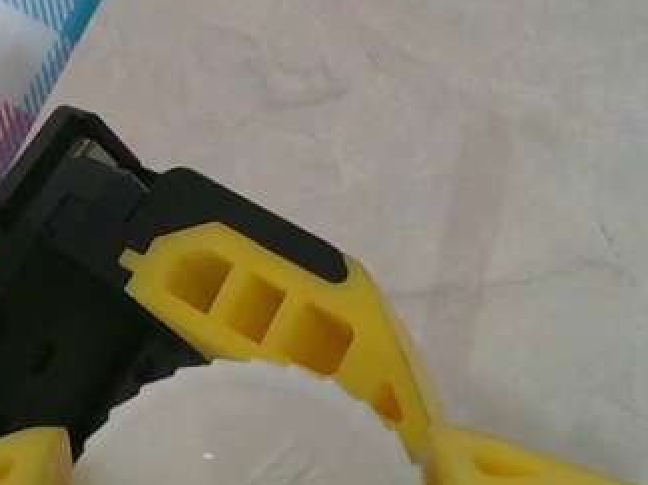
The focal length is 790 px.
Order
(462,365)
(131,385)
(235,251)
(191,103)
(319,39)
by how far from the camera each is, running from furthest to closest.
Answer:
(191,103), (319,39), (462,365), (131,385), (235,251)

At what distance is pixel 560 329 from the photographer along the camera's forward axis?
39.0 cm

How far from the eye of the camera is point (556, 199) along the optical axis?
16.07 inches

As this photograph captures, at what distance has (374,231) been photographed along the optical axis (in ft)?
1.518

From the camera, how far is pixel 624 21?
0.414m

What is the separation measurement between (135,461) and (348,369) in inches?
2.09

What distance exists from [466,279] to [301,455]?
1.141ft

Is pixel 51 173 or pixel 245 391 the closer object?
pixel 245 391

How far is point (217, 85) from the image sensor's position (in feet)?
1.893

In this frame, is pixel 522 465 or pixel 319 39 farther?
pixel 319 39

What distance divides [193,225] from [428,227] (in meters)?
0.315

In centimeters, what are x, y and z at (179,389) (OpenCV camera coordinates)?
(-1.6, 1.6, 8.6)

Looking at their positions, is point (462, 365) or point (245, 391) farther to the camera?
point (462, 365)

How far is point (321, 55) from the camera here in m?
0.525

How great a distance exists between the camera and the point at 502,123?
1.432 feet

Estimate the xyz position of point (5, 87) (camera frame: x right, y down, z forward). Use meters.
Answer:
(-0.316, -0.154, 0.742)

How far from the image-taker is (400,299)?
0.441 m

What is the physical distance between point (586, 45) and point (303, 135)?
179mm

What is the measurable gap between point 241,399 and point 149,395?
1.0cm

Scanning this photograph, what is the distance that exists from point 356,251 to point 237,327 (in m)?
0.333

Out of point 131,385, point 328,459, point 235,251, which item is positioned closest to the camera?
point 328,459

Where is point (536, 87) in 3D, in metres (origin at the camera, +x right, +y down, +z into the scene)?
(0.112, -0.083, 0.431)

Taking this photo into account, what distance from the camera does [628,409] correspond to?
364 millimetres
